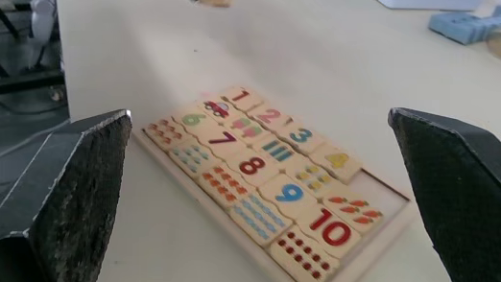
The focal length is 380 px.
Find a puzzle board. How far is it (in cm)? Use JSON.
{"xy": [299, 202], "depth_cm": 25.9}
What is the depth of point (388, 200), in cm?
26.5
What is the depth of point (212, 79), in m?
0.397
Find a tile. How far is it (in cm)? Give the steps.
Location: (299, 255)
Edge pixels: (281, 235), (326, 280)
Apparent span = sqrt((326 - 281)^2 + (280 - 235)^2) = 64 px
Real span: about 3.7 cm
Distance from the camera = focal length * real span / apparent span = 380 * 3.7 / 64 = 22.0 cm
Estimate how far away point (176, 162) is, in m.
0.288
